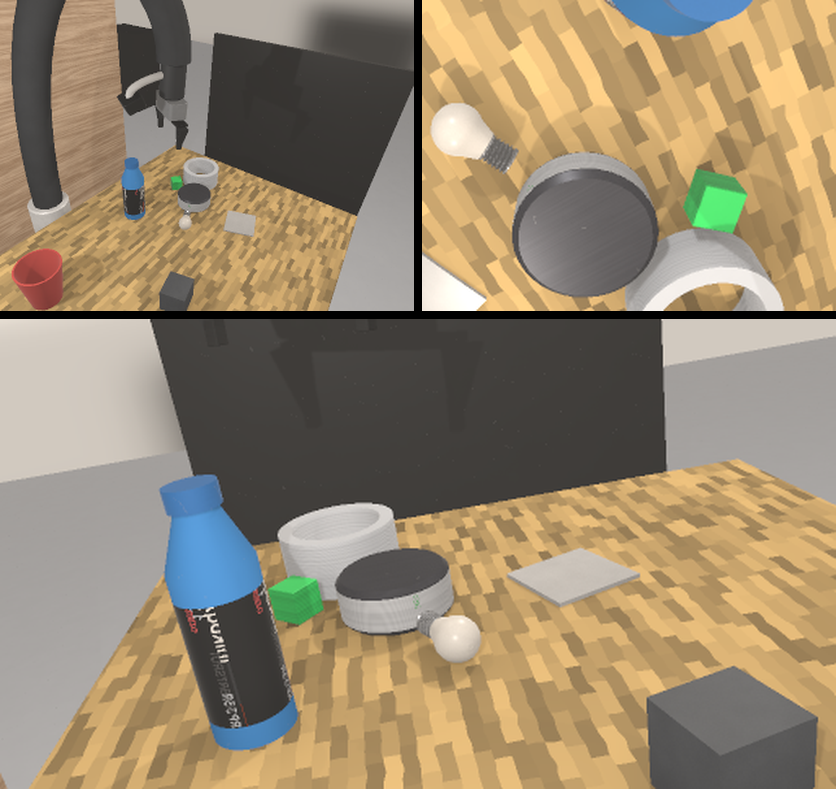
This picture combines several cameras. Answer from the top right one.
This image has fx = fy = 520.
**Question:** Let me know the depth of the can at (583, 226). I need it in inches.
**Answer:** The depth is 11.4 in.

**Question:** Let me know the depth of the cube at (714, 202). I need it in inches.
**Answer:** The depth is 11.9 in.

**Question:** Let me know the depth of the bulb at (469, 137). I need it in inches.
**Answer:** The depth is 10.7 in.

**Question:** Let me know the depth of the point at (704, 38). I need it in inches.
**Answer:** The depth is 11.7 in.

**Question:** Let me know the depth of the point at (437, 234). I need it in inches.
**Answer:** The depth is 12.5 in.

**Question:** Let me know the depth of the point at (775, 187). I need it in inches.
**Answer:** The depth is 13.2 in.

